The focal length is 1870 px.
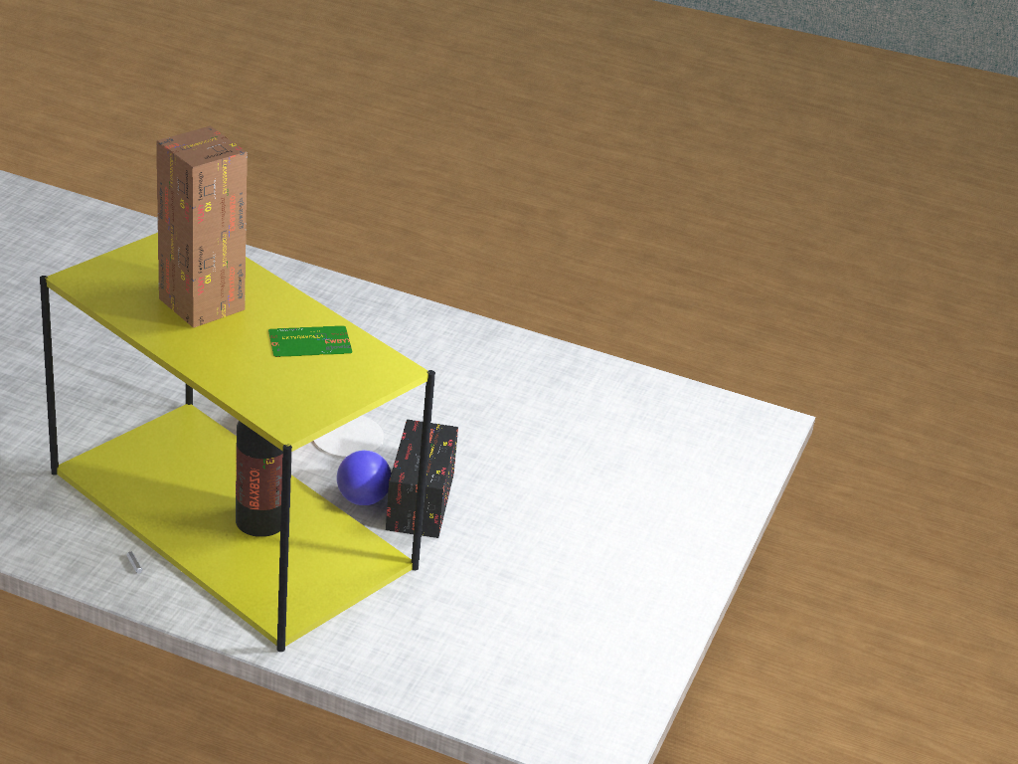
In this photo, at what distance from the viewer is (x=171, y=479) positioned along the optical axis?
7.414ft

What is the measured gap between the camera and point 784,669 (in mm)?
3223

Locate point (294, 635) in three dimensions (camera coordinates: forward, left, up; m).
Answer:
(2.059, 0.236, -0.279)

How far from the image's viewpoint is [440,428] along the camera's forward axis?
228.6 cm

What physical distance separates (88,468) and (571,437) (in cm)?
61.1

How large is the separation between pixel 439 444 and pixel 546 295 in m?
1.909

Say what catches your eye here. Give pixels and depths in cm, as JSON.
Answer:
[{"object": "card", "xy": [309, 341], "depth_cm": 205.0}, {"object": "coaster", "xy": [352, 438], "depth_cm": 237.1}]

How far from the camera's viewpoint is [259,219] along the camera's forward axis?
429.8 cm

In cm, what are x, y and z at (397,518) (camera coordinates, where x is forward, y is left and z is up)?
(222.1, 13.3, -16.2)

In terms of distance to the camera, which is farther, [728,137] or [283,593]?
[728,137]

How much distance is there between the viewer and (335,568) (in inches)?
84.86

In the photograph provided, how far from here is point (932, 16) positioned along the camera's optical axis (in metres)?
5.319

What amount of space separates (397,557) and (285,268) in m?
0.661

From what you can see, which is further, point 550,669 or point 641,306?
point 641,306

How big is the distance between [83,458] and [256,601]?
0.335m

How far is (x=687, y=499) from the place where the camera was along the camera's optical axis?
2338 millimetres

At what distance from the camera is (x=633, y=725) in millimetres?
2006
